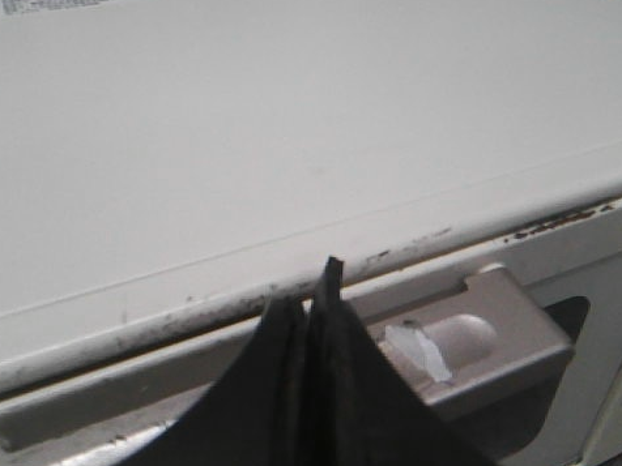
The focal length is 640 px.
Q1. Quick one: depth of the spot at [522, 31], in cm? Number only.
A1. 25.0

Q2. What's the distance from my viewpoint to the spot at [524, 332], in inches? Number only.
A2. 5.7

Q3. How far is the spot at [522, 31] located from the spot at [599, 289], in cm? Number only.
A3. 10.8

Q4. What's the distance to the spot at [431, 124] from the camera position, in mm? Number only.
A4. 191

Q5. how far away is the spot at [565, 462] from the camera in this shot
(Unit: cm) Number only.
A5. 28.6

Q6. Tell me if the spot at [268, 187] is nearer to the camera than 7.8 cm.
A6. no

